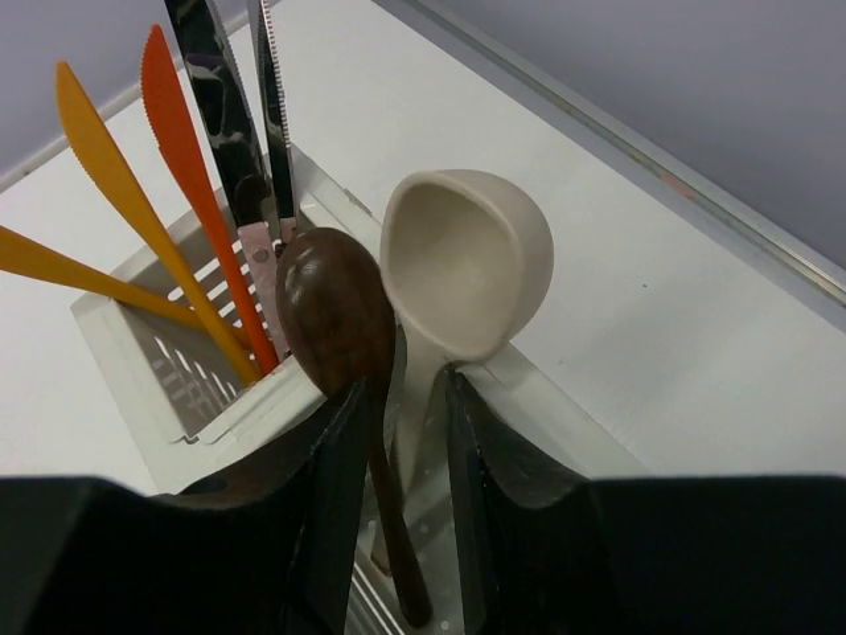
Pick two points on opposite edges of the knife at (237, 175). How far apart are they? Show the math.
Actual size ≈ 1.5 cm
Opposite edges: (223, 180), (262, 167)
Apparent size = √((262 − 223)² + (180 − 167)²) = 41 px
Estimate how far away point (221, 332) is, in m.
0.205
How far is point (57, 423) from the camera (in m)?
0.334
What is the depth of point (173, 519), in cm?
4.1
